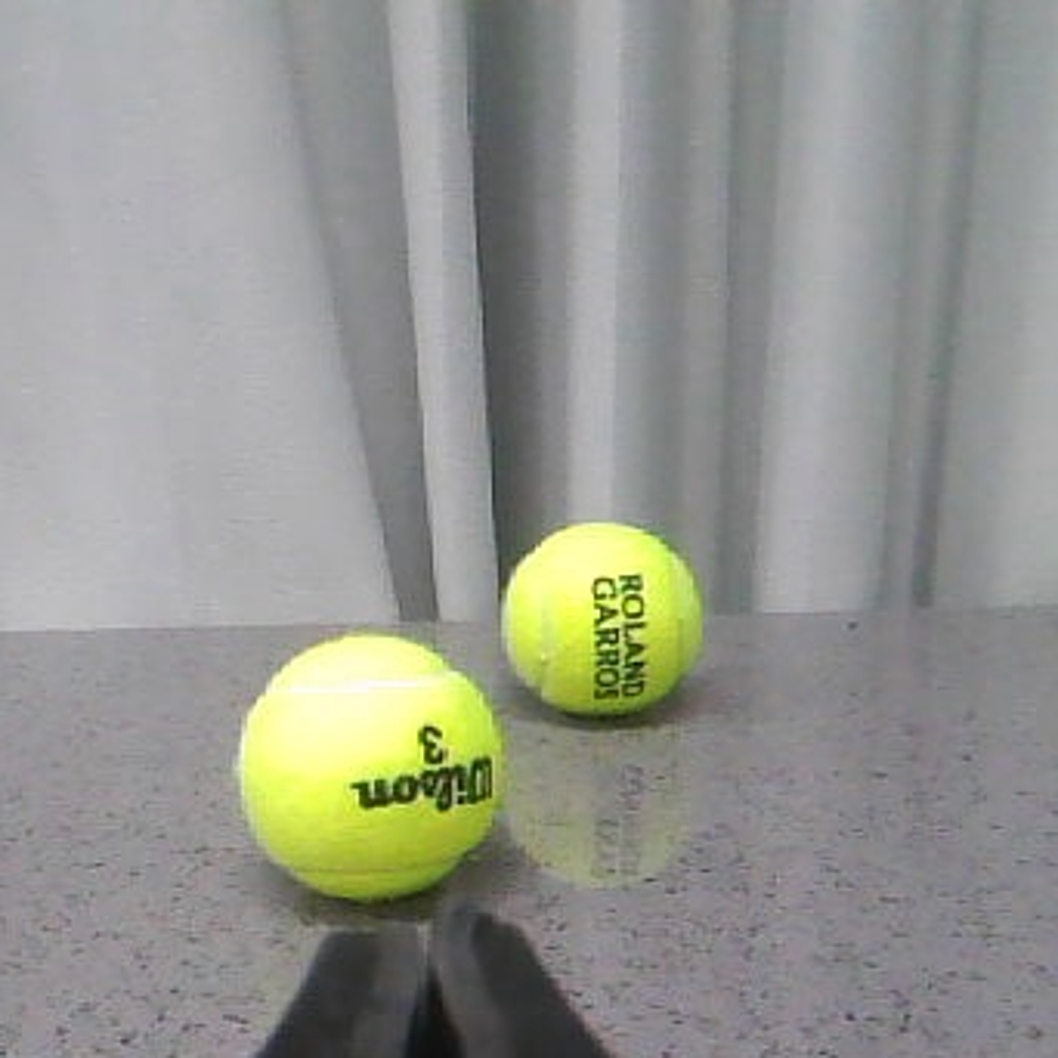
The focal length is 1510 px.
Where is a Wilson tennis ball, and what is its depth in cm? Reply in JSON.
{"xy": [372, 756], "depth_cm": 36.4}
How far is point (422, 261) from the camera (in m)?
0.615
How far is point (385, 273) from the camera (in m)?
0.633
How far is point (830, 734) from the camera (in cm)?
50.7
